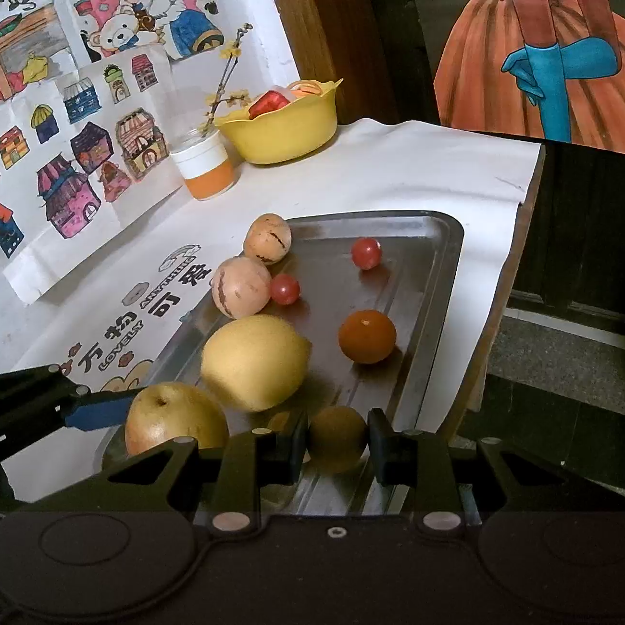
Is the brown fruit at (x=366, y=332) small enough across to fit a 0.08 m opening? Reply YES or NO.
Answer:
YES
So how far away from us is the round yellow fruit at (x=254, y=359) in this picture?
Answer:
roughly 18.5 cm
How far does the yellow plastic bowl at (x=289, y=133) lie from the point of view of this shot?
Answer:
roughly 46.8 cm
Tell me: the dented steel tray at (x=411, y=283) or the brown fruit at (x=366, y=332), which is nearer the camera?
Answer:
the brown fruit
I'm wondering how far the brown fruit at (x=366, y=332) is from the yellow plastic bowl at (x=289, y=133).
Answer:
roughly 40.3 cm
